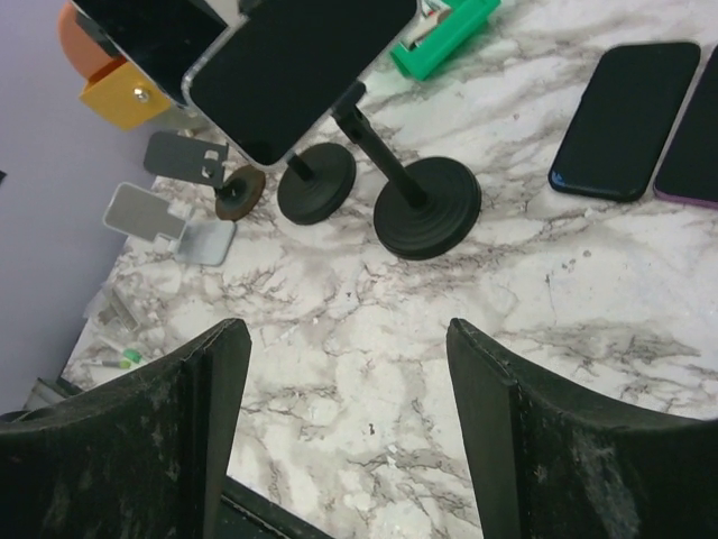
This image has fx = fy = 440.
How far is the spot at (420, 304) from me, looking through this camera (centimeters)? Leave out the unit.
40.9
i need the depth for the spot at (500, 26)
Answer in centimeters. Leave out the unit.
49.4
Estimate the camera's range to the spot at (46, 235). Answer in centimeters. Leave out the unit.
72.3
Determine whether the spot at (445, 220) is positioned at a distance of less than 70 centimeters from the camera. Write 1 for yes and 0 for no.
1
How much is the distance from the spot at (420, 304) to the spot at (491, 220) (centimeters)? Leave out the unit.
10.2
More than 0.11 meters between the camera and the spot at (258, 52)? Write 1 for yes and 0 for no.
1
